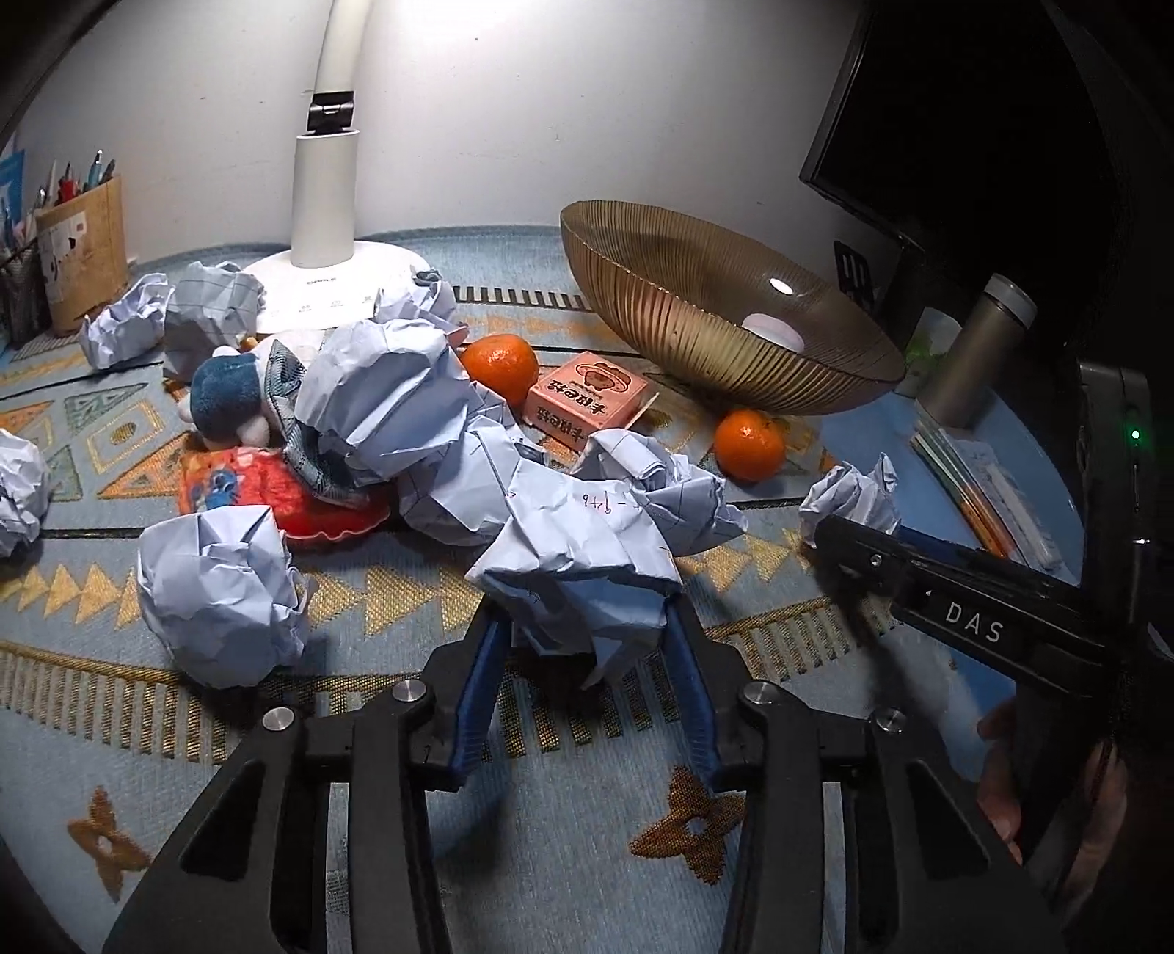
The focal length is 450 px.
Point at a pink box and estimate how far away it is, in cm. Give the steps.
Pixel: (583, 400)
Opposite edges: (544, 374), (629, 427)
Apparent span = √((629 - 544)² + (427 - 374)²) = 100 px
Actual span ≈ 4.8 cm
Distance from the camera = focal length · actual span / apparent span = 450 · 4.8 / 100 = 21.6 cm
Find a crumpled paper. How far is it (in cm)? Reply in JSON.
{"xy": [587, 543], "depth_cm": 10.6}
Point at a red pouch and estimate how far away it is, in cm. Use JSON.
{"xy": [293, 492], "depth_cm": 13.1}
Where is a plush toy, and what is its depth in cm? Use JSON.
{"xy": [227, 396], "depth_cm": 13.3}
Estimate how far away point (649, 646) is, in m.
0.112
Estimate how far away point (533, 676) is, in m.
0.135
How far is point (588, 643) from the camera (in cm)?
11.7
